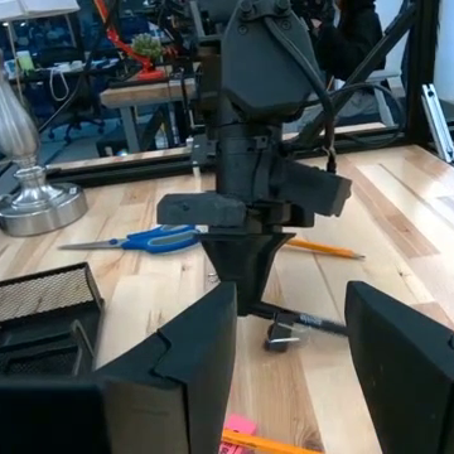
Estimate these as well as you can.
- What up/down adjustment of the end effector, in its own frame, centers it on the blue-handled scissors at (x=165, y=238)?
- It's 0.126 meters down.
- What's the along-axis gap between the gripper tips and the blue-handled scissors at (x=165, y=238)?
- Around 0.375 meters to go.
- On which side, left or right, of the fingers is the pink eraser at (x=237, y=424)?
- Left!
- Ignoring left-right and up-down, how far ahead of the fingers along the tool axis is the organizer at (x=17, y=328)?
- 0.237 meters ahead.
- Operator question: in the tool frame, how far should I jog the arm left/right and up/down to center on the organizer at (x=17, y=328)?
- It's 0.241 meters left and 0.165 meters down in the gripper's frame.
